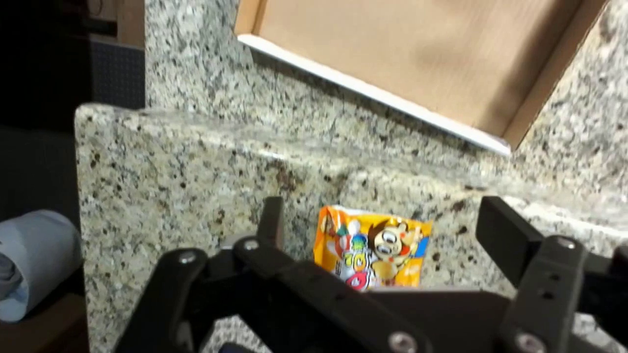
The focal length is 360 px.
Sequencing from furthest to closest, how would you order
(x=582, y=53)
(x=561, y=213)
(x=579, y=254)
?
(x=582, y=53) > (x=561, y=213) > (x=579, y=254)

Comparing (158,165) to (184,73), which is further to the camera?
(184,73)

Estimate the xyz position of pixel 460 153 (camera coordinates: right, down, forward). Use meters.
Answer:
(0.171, -0.028, 0.430)

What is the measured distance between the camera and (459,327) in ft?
0.276

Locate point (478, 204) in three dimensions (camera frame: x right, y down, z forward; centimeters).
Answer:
(14.9, 2.5, 33.2)

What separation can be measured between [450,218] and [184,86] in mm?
364

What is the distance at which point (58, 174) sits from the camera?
158.6 centimetres

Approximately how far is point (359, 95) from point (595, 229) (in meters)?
0.266

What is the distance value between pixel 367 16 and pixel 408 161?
16.9 centimetres

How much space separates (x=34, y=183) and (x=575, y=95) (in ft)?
6.547

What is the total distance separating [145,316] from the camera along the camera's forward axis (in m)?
0.085

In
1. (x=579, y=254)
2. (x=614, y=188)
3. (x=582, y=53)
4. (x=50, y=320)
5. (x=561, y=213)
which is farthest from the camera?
(x=50, y=320)

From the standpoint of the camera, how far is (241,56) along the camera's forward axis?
17.40 inches

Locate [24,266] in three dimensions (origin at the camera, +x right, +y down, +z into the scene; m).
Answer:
(-1.160, 0.358, 1.433)

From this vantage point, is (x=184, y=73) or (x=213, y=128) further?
(x=184, y=73)

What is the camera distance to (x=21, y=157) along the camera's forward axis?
159.7 centimetres

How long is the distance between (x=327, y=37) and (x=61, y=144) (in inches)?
61.81

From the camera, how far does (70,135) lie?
1507 millimetres

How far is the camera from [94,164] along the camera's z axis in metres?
0.404

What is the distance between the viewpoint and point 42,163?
1.587m

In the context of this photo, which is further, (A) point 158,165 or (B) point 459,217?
(A) point 158,165

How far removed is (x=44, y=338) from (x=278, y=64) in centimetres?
183.3

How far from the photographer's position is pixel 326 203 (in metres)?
0.359
